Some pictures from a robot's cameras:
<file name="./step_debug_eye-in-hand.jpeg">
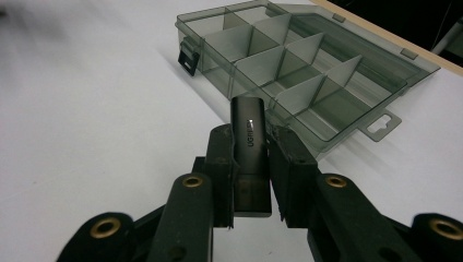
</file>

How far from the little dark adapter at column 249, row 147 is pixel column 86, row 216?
12.1 cm
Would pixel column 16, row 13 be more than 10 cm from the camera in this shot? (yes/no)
yes
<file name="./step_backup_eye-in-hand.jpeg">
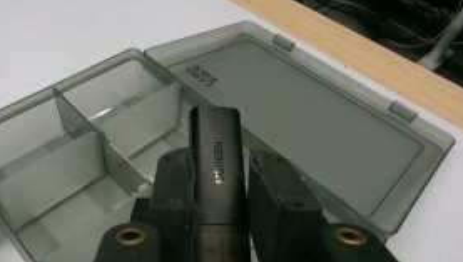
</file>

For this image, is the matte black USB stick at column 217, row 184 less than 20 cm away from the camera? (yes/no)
yes
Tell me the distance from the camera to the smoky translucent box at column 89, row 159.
20.2 cm
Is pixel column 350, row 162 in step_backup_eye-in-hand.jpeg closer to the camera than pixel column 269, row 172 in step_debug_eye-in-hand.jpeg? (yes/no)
no
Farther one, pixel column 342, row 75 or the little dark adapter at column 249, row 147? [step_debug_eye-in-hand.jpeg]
pixel column 342, row 75
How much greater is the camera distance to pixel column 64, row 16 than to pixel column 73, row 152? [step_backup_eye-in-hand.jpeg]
14.8 cm
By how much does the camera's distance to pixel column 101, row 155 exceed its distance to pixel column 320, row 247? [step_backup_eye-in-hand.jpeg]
13.8 cm
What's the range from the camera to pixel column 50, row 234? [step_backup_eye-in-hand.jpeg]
19.0 cm
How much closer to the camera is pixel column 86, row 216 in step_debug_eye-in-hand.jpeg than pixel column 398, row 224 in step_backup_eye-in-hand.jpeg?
6.1 cm
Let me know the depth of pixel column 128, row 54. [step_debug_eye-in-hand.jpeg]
26.0 cm
